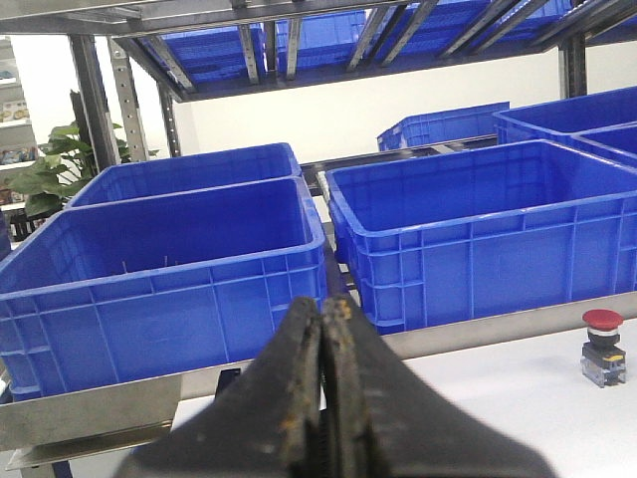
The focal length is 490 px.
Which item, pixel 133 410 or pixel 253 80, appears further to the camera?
pixel 253 80

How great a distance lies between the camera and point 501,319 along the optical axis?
66.2cm

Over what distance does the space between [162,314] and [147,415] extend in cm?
14.3

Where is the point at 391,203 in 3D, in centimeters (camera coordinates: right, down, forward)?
(13.7, -2.5, 92.2)

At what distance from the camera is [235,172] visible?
46.45 inches

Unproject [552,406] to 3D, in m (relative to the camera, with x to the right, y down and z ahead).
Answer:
(0.246, 0.200, 0.518)

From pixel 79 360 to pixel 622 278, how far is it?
723 millimetres

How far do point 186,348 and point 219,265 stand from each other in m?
0.126

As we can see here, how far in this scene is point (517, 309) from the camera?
2.214 feet

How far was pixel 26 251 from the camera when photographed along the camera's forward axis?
698 millimetres

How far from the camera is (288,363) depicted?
0.285 feet

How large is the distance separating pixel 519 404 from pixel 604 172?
0.425m

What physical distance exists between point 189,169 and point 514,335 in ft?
2.665

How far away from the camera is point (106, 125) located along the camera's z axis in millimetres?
1300

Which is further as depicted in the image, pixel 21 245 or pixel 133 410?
pixel 21 245

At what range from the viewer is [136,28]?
123.3 cm

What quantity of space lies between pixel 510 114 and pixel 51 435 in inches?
45.45

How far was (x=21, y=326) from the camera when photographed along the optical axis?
0.575m

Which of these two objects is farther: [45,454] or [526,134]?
[526,134]

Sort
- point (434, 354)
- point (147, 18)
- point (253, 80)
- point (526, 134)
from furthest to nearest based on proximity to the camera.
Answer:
point (253, 80), point (147, 18), point (526, 134), point (434, 354)

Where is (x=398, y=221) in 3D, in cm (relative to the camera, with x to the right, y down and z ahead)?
(15.2, 0.9, 93.3)

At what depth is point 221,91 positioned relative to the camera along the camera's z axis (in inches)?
94.75

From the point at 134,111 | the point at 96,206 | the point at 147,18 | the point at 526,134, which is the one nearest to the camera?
the point at 96,206
